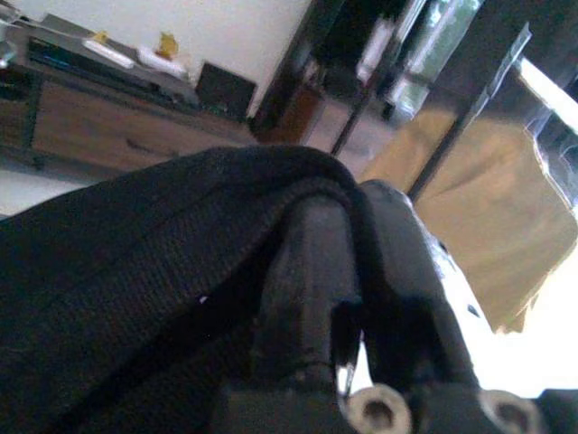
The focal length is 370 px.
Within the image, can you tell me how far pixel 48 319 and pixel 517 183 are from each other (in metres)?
0.829

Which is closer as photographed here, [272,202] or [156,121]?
[272,202]

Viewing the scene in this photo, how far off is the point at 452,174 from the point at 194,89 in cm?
81.3

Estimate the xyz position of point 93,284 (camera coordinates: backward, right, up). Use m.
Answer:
(-0.077, -0.041, -0.015)

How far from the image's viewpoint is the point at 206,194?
8.2 cm

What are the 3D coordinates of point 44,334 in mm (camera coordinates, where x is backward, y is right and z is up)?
(-75, -50, -25)

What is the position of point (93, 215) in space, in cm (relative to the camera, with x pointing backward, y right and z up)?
(-9.4, -5.0, 0.0)

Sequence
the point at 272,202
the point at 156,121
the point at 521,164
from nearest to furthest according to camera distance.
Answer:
the point at 272,202
the point at 521,164
the point at 156,121

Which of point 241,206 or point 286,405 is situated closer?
point 286,405

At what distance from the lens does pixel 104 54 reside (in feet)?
3.204

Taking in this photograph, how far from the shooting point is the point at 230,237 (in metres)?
0.076

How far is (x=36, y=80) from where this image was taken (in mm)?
835

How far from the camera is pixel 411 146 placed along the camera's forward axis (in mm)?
799

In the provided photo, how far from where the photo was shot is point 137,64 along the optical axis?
1055mm

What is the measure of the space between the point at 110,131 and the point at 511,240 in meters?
0.982

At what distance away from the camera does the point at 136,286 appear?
74mm

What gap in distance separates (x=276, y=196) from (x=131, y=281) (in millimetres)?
35

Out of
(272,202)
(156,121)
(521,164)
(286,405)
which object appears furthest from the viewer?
(156,121)

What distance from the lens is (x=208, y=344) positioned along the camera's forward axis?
7.8cm

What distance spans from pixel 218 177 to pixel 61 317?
44mm

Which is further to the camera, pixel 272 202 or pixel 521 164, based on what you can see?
pixel 521 164

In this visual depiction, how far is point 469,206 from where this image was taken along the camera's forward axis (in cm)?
75.8
